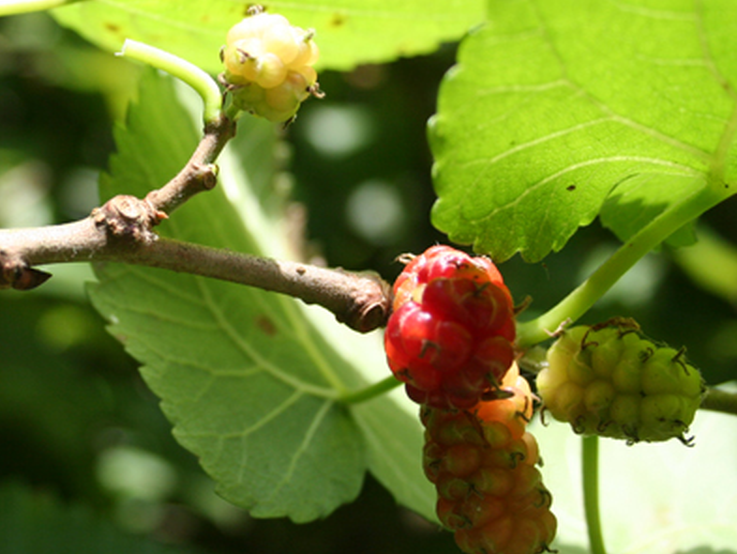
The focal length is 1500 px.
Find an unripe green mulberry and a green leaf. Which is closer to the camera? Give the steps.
Unripe green mulberry: pixel (619, 384), depth ≈ 12.4 cm
Green leaf: pixel (248, 338), depth ≈ 15.3 cm
Depths: 12.4 < 15.3
Closer to the camera: unripe green mulberry
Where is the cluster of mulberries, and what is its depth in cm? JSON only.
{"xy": [471, 404], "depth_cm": 12.4}
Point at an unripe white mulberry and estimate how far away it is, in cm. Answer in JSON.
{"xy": [269, 64], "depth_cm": 13.0}
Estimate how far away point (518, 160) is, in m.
0.123
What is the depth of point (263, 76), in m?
0.131
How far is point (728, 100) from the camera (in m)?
0.116
